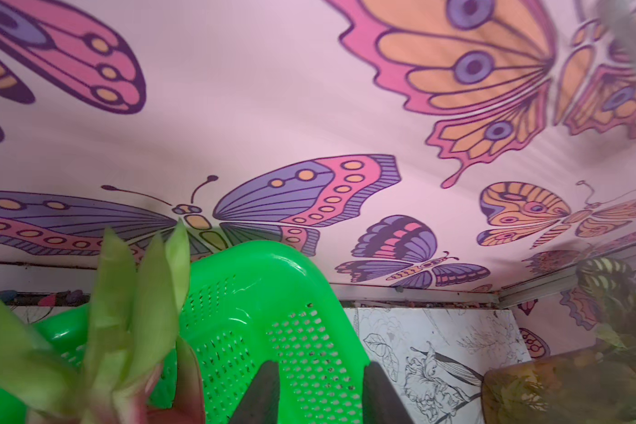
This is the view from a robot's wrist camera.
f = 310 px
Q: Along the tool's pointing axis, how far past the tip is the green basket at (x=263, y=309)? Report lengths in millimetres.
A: 154 mm
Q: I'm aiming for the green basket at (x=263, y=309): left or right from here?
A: left
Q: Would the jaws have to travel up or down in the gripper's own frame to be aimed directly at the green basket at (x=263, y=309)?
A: down
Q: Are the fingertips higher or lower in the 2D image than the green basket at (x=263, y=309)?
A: lower
